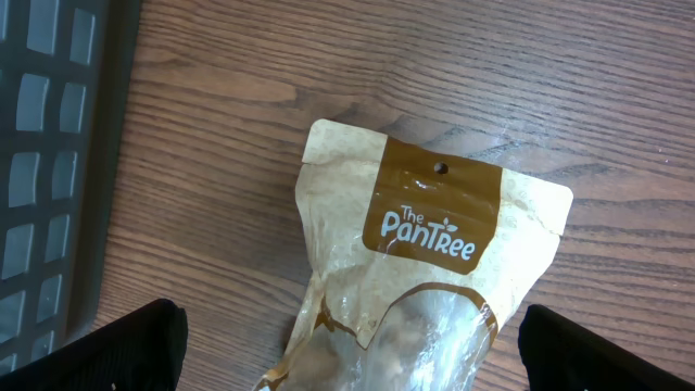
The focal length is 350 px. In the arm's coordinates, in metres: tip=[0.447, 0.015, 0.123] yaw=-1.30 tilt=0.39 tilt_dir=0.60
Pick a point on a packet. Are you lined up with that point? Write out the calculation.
Packet: at (432, 226)
Spot straight below the gripper: (370, 246)
Gap right in the picture ≈ 0.032 m
Gap up in the picture ≈ 0.010 m
Picture right, in the arm's axes = (cos(yaw), sin(yaw)) = (cos(-1.30), sin(-1.30)) = (0.267, -0.964)
Picture up, in the arm's axes = (-sin(yaw), cos(yaw)) = (0.964, 0.267)
Move = gap right × picture right + gap up × picture up = 0.032 × (0.267, -0.964) + 0.010 × (0.964, 0.267) = (0.018, -0.028) m
New position = tip + move = (0.447, 0.015) + (0.018, -0.028) = (0.465, -0.013) m
Distance to move = √(0.018² + (-0.028)²) = 0.033 m
Lined up (within 0.02 m)? 0.033 ≥ 0.02, so no
